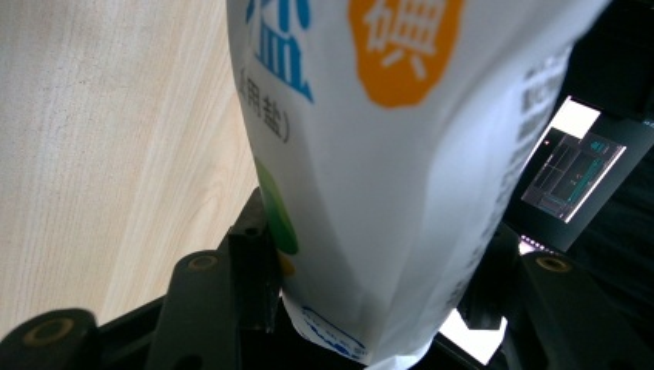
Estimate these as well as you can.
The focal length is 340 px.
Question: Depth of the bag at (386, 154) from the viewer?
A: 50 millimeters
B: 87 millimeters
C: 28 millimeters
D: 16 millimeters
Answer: A

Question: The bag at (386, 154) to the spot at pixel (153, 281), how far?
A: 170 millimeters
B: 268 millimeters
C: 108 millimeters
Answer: B

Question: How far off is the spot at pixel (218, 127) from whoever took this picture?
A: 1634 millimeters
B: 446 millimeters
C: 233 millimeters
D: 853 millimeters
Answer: C

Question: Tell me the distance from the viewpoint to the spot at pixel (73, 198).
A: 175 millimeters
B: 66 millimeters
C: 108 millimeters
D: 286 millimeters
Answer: A

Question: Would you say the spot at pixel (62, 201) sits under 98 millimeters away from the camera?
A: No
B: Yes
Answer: A

